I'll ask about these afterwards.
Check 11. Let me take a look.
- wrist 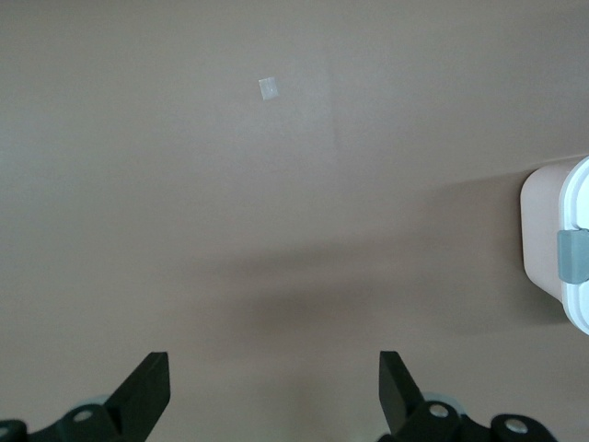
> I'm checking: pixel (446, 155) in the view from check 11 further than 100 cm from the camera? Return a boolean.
false
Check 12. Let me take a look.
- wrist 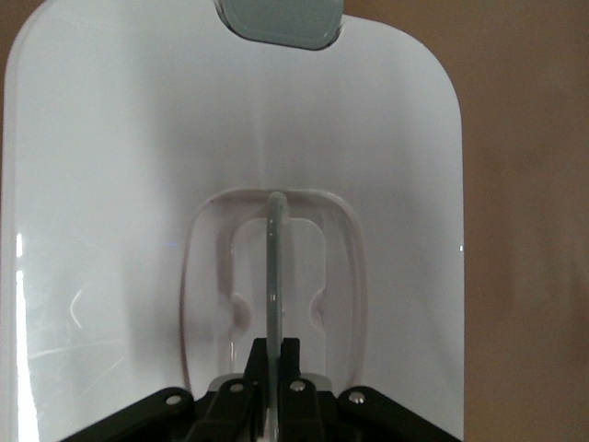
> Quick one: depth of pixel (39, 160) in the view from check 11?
57.1 cm or so.
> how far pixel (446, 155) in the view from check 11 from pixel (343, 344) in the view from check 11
It comes to 35.7 cm.
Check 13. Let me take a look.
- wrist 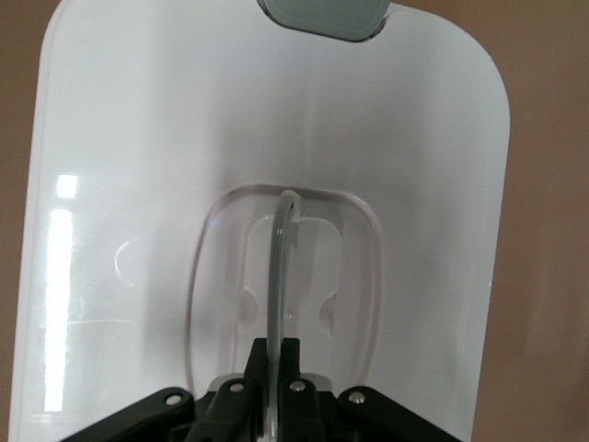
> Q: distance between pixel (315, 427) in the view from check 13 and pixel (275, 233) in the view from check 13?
roughly 11.1 cm
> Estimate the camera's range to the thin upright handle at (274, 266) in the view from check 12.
Around 18.9 cm.
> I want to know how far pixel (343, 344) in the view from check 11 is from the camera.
It's 61.6 cm away.
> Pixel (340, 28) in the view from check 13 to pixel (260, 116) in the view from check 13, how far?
7.7 cm
